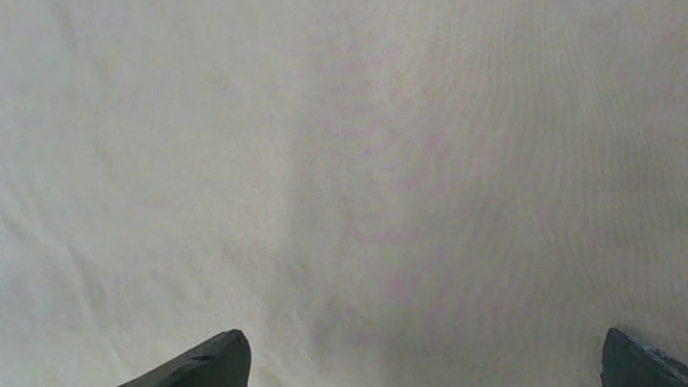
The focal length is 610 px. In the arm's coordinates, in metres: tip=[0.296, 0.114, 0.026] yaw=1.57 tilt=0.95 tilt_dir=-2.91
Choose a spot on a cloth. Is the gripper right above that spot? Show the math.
Cloth: pixel (418, 152)
Where the gripper would land: (447, 339)
Gap right in the picture ~ -0.008 m
Gap up in the picture ~ 0.052 m
Picture right, in the arm's axes = (cos(yaw), sin(yaw)) = (cos(1.57), sin(1.57)) = (0.001, 1.000)
Picture up, in the arm's axes = (-sin(yaw), cos(yaw)) = (-1.000, 0.001)
Move = gap right * picture right + gap up * picture up = -0.008 * (0.001, 1.000) + 0.052 * (-1.000, 0.001) = (-0.052, -0.008) m
New position = tip + move = (0.296, 0.114) + (-0.052, -0.008) = (0.244, 0.106) m
Length of the move = sqrt((-0.052)**2 + (-0.008)**2) = 0.053 m
Lined up (within 0.02 m)? 0.053 >= 0.02, so no
